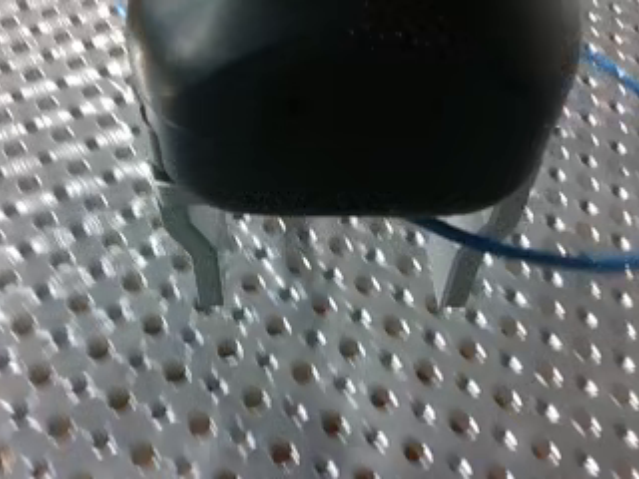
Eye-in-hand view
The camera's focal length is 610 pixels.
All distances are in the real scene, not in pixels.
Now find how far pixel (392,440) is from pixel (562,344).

Straight line: 3.1in.

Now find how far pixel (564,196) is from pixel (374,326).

Straight line: 4.4in.

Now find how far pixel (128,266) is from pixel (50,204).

Straight line: 1.7in.

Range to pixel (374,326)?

Around 9.0in.

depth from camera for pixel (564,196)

It's 10.9in away.

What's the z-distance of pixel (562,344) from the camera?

Maybe 9.2in.

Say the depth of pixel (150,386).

8.1in, roughly.

